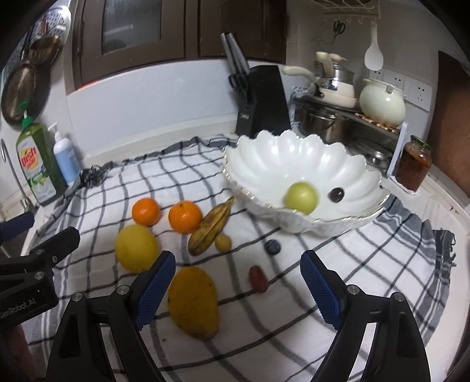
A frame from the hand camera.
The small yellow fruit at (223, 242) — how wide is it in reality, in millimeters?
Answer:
22 mm
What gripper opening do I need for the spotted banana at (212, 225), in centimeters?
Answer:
2.8 cm
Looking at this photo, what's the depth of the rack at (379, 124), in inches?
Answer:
13.7 in
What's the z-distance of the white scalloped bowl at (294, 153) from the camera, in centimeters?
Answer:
38.0 cm
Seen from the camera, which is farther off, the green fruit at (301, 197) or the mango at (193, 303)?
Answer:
the green fruit
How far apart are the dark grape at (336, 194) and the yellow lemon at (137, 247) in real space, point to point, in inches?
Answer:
11.9 in
